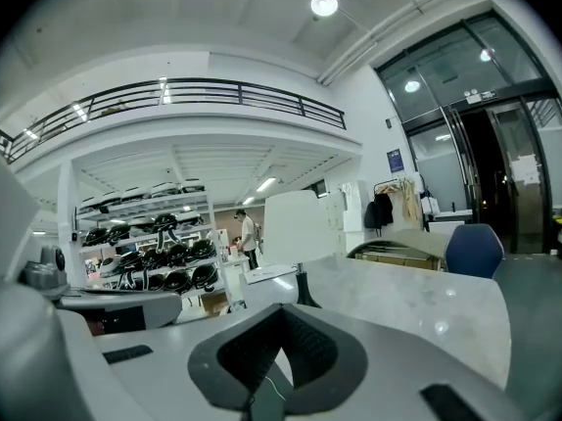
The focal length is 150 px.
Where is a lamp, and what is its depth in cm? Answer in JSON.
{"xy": [298, 236], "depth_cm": 35.0}
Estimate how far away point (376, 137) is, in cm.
262.4
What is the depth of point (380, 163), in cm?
272.2
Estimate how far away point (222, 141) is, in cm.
188.4
